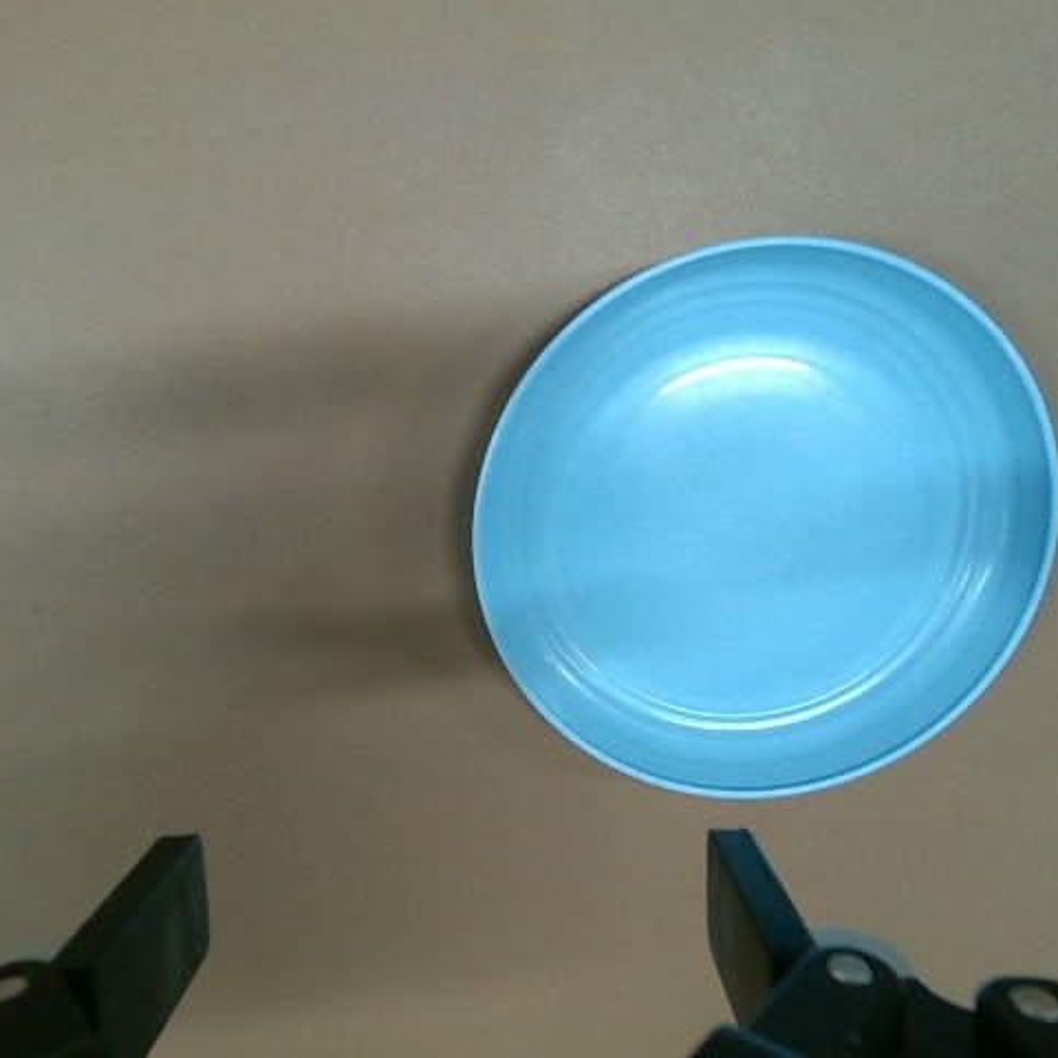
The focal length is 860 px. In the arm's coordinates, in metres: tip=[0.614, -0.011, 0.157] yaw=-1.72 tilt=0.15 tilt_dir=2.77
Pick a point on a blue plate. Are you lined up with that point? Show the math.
Blue plate: at (765, 501)
Going straight down, the gripper lands at: (491, 604)
Error right in the picture ≈ 0.097 m
Error up in the picture ≈ 0.032 m
Picture right, in the arm's axes = (cos(yaw), sin(yaw)) = (cos(-1.72), sin(-1.72)) = (-0.149, -0.989)
Picture up, in the arm's axes = (-sin(yaw), cos(yaw)) = (0.989, -0.149)
Move = error right × picture right + error up × picture up = 0.097 × (-0.149, -0.989) + 0.032 × (0.989, -0.149) = (0.017, -0.101) m
Goal = tip + move = (0.614, -0.011) + (0.017, -0.101) = (0.631, -0.112) m
Length of the move = √(0.017² + (-0.101)²) = 0.102 m
Lined up (within 0.02 m)? 0.102 ≥ 0.02, so no
